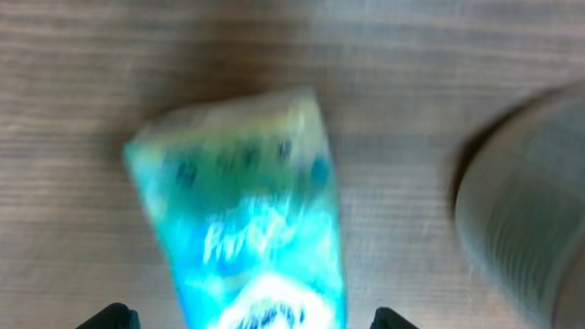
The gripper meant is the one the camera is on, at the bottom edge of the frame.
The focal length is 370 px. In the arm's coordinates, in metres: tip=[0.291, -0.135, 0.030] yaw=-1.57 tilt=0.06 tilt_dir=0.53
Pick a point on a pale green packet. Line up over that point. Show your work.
Pale green packet: pixel (230, 163)
Where the gripper would land: (247, 297)
Gap right in the image: about -0.005 m
Gap up in the image: about 0.040 m
Image right, in the arm's axes = (cos(yaw), sin(yaw)) = (cos(-1.57), sin(-1.57)) = (0.001, -1.000)
Image up, in the arm's axes = (-sin(yaw), cos(yaw)) = (1.000, 0.001)
Move = gap right * image right + gap up * image up = -0.005 * (0.001, -1.000) + 0.040 * (1.000, 0.001) = (0.040, 0.005) m
New position = tip + move = (0.291, -0.135) + (0.040, 0.005) = (0.331, -0.130) m
Length of the move = sqrt(0.040^2 + 0.005^2) = 0.040 m
Lined up before moving (within 0.02 m)? 0.040 >= 0.02, so no
